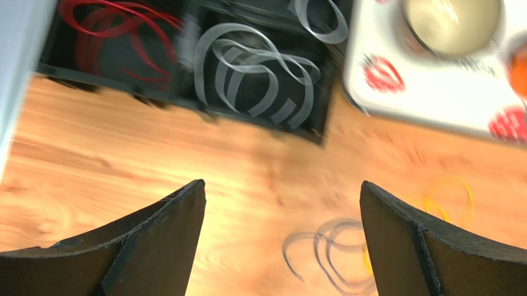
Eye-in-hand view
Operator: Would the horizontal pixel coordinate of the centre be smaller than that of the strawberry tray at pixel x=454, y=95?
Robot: yes
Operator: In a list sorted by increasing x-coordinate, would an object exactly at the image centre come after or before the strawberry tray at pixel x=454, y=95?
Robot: before
